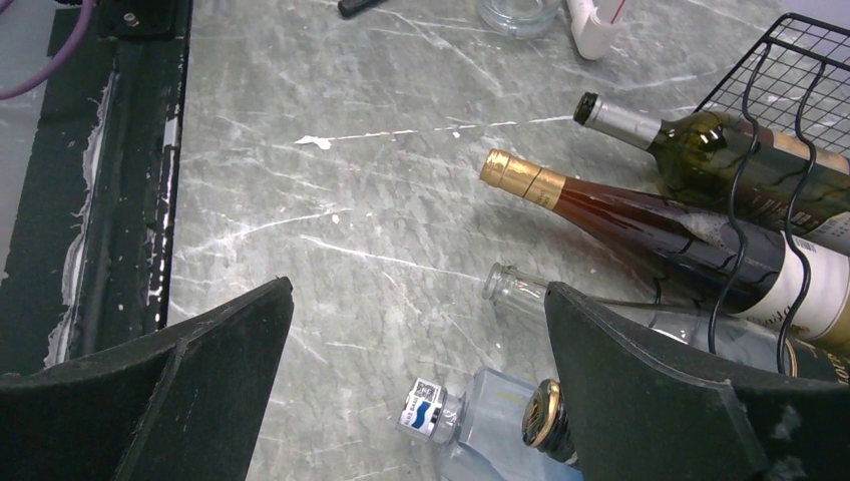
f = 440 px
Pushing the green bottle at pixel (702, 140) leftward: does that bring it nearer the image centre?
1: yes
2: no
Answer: 1
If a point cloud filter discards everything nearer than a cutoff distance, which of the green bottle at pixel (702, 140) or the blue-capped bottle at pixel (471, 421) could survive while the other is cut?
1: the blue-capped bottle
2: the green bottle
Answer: 2
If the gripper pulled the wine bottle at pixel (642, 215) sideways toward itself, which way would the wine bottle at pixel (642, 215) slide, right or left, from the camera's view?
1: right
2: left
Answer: 2
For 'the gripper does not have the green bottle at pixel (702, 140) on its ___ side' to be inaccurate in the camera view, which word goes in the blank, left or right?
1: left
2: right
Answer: 2
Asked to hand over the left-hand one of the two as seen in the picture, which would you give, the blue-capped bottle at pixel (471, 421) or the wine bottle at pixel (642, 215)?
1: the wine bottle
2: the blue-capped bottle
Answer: 2
